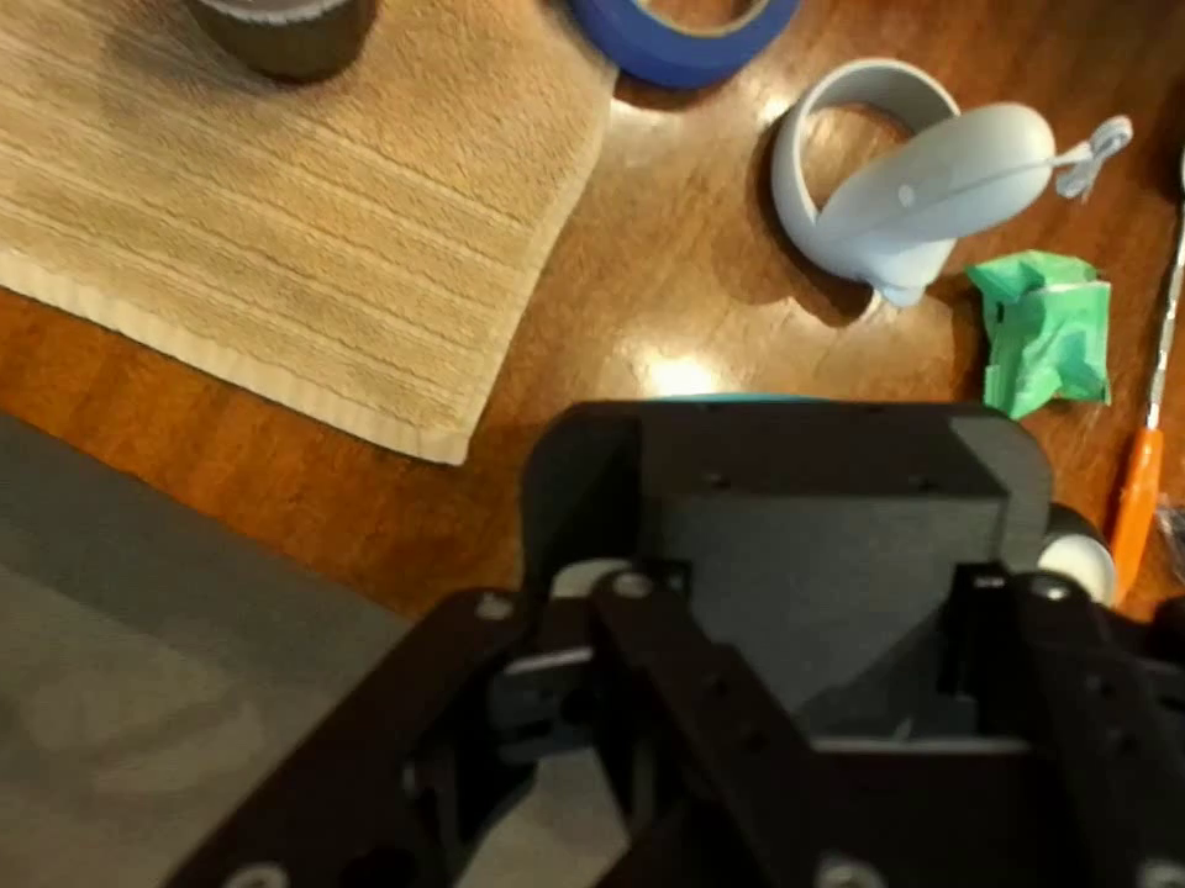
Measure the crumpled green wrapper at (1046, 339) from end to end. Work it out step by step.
Actual size ≈ 6.8 cm
Edges: (1034, 251), (1054, 399)
Apparent size = √((1054 − 1034)² + (399 − 251)²) = 149 px
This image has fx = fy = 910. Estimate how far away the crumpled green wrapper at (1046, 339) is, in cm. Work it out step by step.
Distance from the camera = focal length × actual size ÷ apparent size = 910 × 6.8 ÷ 149 = 41.5 cm
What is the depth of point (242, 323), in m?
0.360
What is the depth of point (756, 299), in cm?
41.1
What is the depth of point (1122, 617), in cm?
12.8
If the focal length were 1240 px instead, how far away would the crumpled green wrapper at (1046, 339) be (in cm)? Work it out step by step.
Distance from the camera = focal length × actual size ÷ apparent size = 1240 × 6.8 ÷ 149 = 56.6 cm
